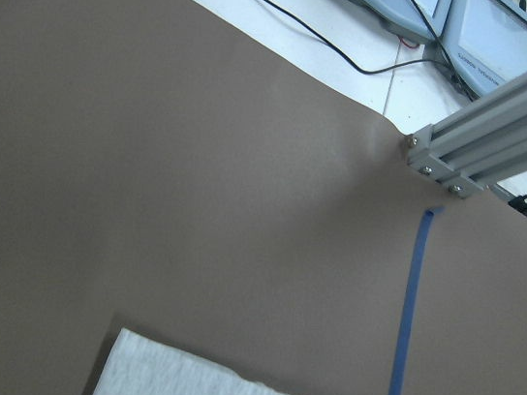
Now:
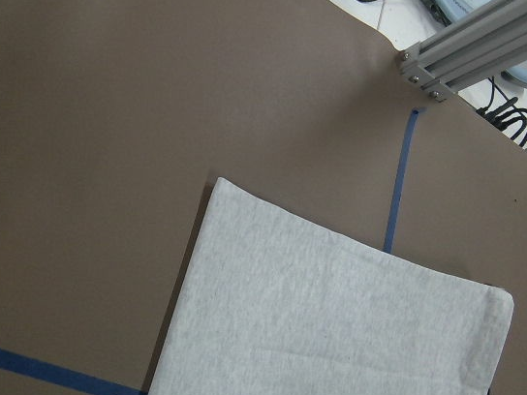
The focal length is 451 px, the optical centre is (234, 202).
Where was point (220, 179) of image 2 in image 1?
[123, 332]
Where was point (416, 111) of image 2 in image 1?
[430, 212]
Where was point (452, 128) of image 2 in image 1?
[482, 232]
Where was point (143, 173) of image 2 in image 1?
[2, 327]
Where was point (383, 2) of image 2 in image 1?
[392, 73]
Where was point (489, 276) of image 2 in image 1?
out of view
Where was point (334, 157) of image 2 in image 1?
[311, 283]
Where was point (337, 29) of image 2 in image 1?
[320, 110]
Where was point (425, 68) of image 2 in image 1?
[440, 158]
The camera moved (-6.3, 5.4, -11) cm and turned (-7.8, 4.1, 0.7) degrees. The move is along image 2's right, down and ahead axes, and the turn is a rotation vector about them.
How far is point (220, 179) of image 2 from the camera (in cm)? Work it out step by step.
Same point in image 1: (123, 332)
Lens distortion: small
Without the rotation = (123, 332) rotated by (7.8, -4.1, -0.7) degrees = (93, 271)
Shift in x = 93 - 220 = -127 px
Pixels from centre = 93 - 234 = -141 px
Depth = (focal length * move right - pixels from centre * move ahead) / shift = (451 * (-6.3) - (-141) * (-11)) / (-127) = (-2841.3 - 1551) / (-127) = -4392.3 / (-127) = 34.6 cm
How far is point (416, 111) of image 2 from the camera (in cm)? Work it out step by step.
Same point in image 1: (430, 212)
Lens distortion: small
Without the rotation = (430, 212) rotated by (7.8, -4.1, -0.7) degrees = (394, 149)
Shift in y = 149 - 111 = 38 px
Pixels from centre = 149 - 202 = -53 px
Depth = (focal length * move down - pixels from centre * move ahead) / shift = (451 * 5.4 - (-53) * (-11)) / 38 = (2435.4 - 583) / 38 = 1852.4 / 38 = 48.7 cm
